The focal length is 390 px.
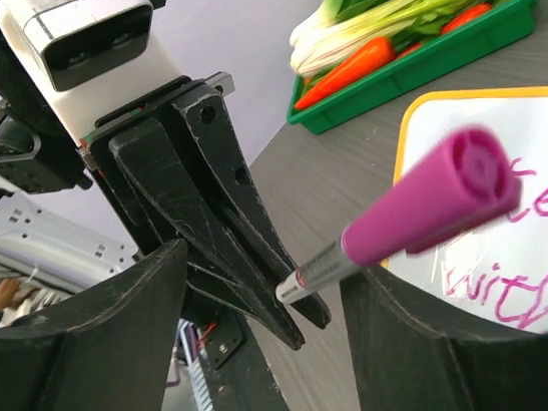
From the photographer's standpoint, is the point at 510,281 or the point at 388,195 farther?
the point at 510,281

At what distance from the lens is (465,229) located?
0.199ft

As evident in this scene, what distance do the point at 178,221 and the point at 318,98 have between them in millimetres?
488

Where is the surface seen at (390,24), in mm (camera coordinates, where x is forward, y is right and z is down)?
(553, 165, -257)

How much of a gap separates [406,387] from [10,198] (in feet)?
1.692

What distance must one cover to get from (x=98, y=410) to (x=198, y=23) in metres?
0.746

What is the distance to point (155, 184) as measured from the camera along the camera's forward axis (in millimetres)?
166

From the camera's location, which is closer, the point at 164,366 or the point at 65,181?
the point at 164,366

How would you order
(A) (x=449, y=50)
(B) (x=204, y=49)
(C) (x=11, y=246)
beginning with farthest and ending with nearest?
(B) (x=204, y=49)
(A) (x=449, y=50)
(C) (x=11, y=246)

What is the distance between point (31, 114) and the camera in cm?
23.1

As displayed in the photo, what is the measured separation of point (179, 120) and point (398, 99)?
48.5 centimetres

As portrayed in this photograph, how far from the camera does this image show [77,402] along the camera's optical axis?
64 mm

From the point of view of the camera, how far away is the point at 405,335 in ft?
0.243

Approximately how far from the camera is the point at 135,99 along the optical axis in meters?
0.176

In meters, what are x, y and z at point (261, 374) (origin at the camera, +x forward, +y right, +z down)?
(0.489, -0.015, 0.210)

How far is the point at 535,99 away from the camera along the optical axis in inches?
9.08

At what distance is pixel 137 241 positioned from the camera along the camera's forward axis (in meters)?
0.205

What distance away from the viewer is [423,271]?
0.976 ft

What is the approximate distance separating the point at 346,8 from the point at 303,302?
52.6 centimetres

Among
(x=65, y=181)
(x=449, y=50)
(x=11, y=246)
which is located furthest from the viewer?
(x=449, y=50)

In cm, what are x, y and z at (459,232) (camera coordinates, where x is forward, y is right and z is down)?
(6.2, 2.9, 0.4)

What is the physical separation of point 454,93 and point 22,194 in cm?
48.0
